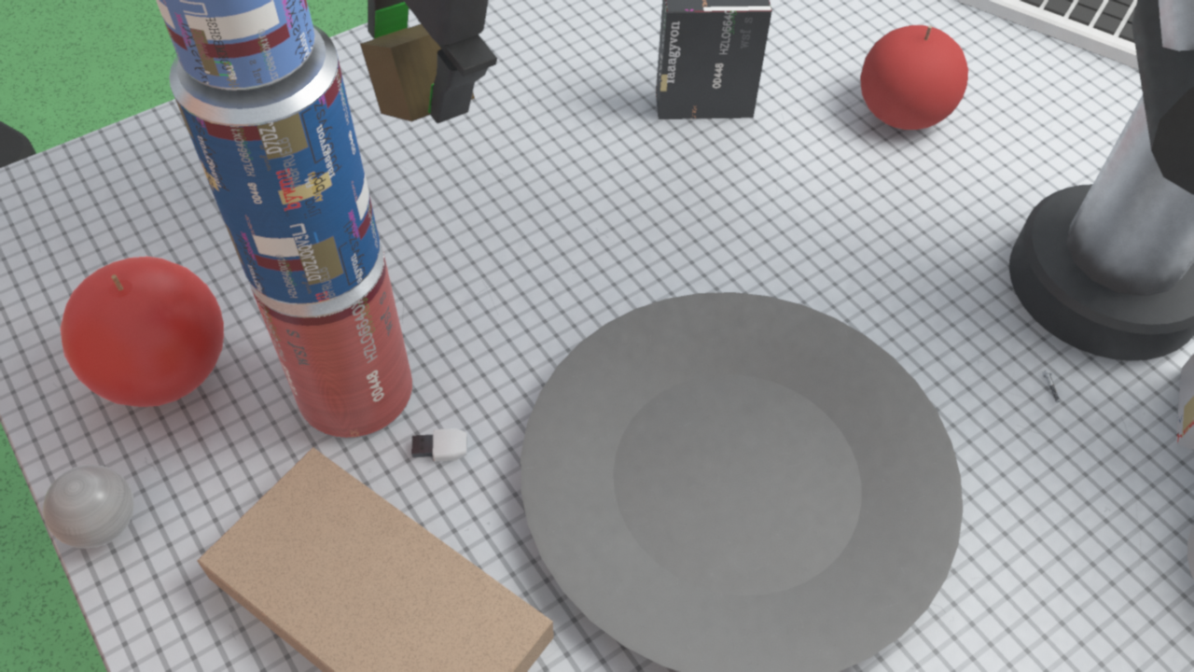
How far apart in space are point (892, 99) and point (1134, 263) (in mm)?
192

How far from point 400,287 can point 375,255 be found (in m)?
0.16

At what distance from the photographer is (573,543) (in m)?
0.56

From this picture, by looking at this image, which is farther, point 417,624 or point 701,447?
point 701,447

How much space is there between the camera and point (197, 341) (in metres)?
0.58

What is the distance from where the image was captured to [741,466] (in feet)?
1.97

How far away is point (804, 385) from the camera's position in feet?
2.06

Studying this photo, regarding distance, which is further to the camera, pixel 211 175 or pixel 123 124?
pixel 123 124

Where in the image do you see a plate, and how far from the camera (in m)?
[741,486], 0.592 m

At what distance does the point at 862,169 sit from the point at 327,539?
427mm

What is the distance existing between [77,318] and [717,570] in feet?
1.18

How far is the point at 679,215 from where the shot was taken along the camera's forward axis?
71.2 centimetres

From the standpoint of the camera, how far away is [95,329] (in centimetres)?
56.5

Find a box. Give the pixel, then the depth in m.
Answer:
(367, 582), 0.536 m

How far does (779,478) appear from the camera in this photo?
1.953ft

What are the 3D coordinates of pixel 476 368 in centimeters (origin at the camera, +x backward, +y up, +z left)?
(-64.0, -1.9, 7.1)

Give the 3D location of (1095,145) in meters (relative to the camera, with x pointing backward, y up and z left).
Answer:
(-0.755, 0.133, -0.347)

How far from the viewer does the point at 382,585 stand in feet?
1.75

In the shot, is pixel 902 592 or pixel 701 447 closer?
pixel 902 592
